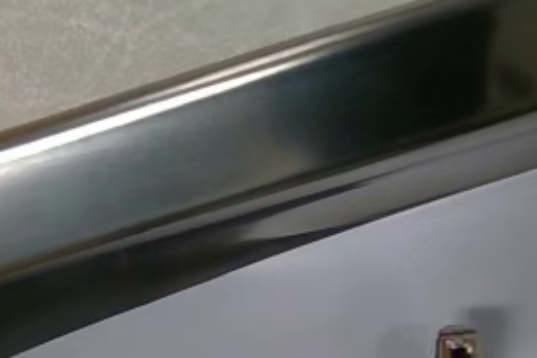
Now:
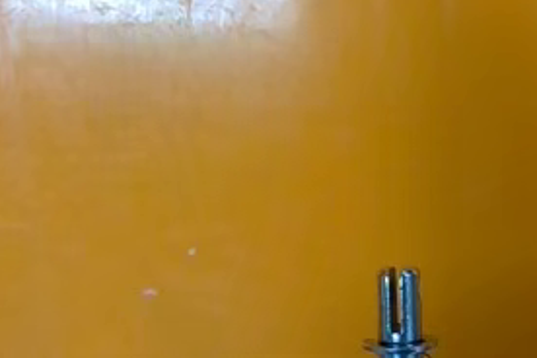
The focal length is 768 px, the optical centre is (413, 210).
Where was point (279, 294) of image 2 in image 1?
out of view
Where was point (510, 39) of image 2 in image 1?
out of view
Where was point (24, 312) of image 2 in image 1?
out of view
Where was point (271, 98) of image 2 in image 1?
out of view
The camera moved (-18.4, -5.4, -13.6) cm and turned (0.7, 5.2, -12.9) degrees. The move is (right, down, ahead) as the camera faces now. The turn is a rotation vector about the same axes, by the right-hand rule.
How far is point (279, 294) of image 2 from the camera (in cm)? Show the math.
Match in image 1: out of view, so can't triangulate
Depth by eye ~ 21.1 cm
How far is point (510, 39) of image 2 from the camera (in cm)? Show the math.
Match in image 1: out of view, so can't triangulate
Depth by eye ~ 19.8 cm
